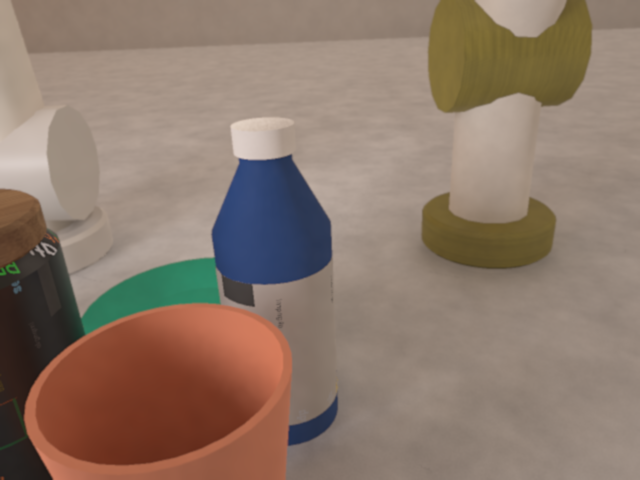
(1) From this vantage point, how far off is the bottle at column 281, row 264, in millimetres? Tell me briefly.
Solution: Around 245 millimeters.
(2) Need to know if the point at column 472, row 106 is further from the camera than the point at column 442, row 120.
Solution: no
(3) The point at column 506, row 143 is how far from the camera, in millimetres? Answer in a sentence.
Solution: The depth is 442 millimeters.
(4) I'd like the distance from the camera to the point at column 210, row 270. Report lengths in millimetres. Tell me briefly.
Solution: 464 millimeters.
